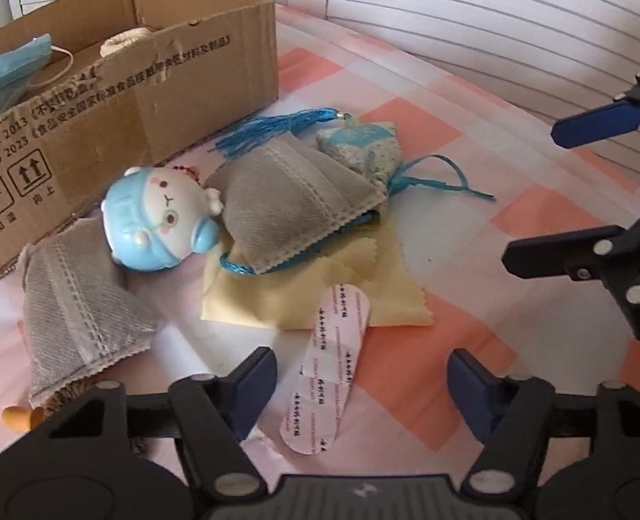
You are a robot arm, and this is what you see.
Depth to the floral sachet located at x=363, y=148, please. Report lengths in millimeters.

217 millimeters.

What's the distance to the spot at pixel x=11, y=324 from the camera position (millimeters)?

177 millimeters.

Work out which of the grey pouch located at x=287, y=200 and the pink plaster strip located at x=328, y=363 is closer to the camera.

The pink plaster strip.

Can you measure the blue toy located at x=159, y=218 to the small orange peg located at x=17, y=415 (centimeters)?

10.6 centimeters.

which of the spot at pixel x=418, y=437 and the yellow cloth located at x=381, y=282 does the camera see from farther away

The yellow cloth located at x=381, y=282.

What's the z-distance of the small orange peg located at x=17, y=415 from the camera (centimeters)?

14.0 centimeters.

